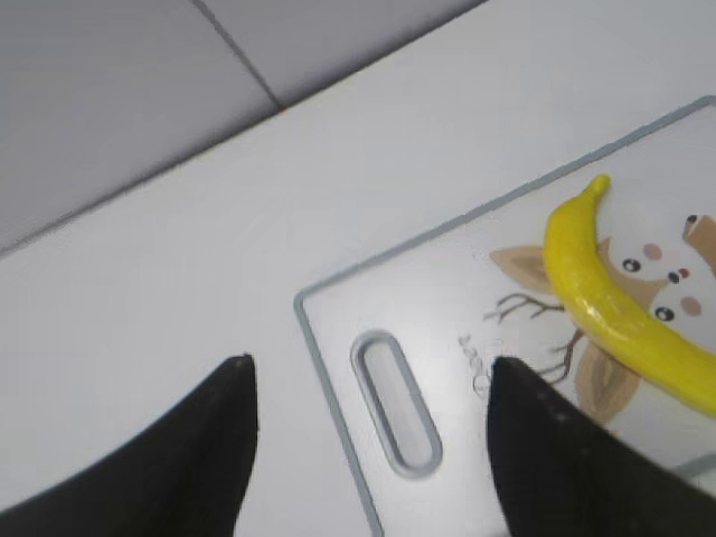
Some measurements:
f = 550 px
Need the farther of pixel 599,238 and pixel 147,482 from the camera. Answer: Pixel 599,238.
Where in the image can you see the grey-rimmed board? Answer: 449,292
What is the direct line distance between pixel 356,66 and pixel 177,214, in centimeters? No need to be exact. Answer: 22cm.
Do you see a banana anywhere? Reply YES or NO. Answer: YES.
